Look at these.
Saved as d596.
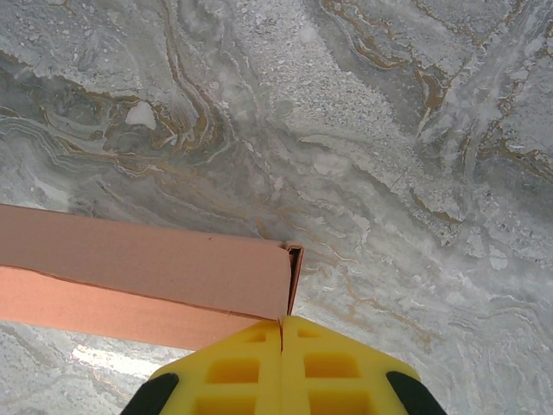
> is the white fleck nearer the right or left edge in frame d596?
Left
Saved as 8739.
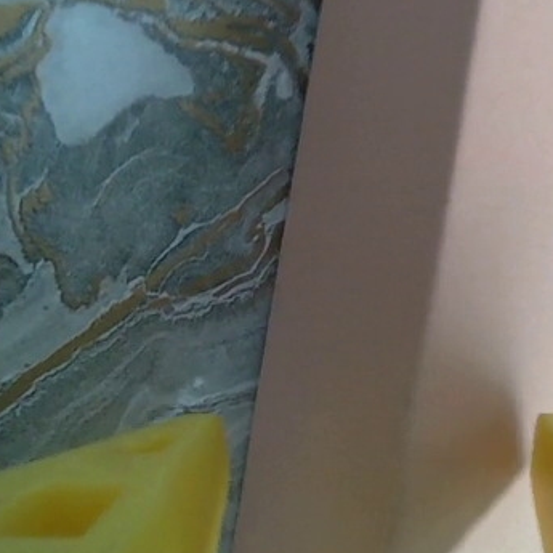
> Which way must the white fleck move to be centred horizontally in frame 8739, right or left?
Right
